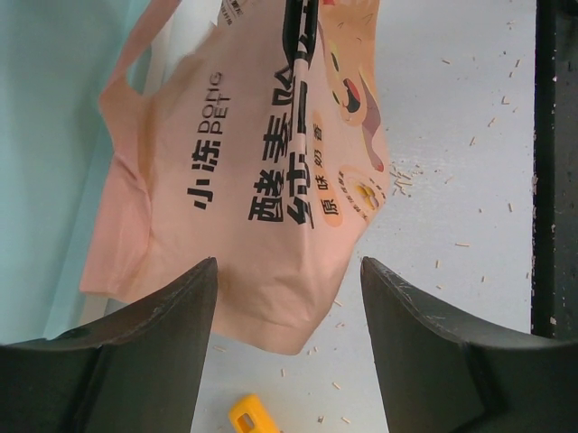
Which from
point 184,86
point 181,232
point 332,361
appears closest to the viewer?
point 181,232

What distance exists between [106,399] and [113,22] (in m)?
0.227

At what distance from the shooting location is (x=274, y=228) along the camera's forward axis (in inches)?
5.76

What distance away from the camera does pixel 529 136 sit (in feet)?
1.025

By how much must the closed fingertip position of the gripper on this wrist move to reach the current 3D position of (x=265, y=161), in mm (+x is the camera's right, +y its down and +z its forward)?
(-10, -43, 6)

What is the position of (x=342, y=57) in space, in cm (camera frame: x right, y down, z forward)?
(3.2, -10.3, 22.3)

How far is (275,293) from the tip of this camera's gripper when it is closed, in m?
0.016

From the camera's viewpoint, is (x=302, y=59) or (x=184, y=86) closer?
(x=302, y=59)

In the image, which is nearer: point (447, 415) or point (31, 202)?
point (447, 415)

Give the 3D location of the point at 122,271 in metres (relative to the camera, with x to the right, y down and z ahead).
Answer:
(-0.080, 0.025, 0.165)

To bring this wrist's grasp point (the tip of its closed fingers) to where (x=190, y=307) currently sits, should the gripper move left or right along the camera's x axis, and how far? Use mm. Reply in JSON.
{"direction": "left", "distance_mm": 30}

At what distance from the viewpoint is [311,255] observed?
13.9cm

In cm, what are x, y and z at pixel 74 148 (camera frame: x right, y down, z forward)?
(-12.2, -4.0, 19.6)

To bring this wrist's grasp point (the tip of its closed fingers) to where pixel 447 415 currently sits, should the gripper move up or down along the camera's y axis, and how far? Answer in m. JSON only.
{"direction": "down", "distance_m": 0.022}

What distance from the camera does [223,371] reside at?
28.6cm

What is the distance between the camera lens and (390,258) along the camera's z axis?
298 millimetres

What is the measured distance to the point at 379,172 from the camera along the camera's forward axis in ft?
0.692

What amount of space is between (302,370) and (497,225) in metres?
0.206

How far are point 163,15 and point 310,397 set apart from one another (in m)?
0.282

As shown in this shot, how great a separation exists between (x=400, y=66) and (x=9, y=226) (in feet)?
1.036

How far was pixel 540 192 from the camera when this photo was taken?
0.306 m

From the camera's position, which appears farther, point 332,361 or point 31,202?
point 332,361

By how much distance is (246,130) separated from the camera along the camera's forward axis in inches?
6.47

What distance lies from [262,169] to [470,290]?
0.752 ft

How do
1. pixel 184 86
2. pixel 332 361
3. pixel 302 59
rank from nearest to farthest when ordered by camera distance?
pixel 302 59
pixel 184 86
pixel 332 361

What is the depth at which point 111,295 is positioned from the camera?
16.8 centimetres
